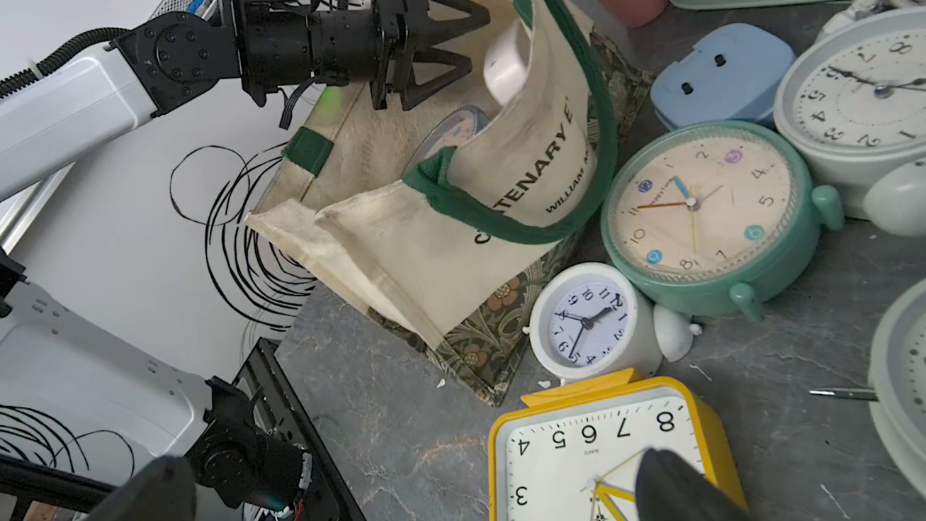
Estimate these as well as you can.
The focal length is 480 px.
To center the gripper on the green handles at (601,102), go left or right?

Right for the green handles at (601,102).

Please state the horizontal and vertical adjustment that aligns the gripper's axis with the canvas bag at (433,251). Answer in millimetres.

Go 11 mm right and 88 mm down.

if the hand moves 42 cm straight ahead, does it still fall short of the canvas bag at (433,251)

Nope

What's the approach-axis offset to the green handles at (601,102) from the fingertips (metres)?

About 0.289 m along the axis.

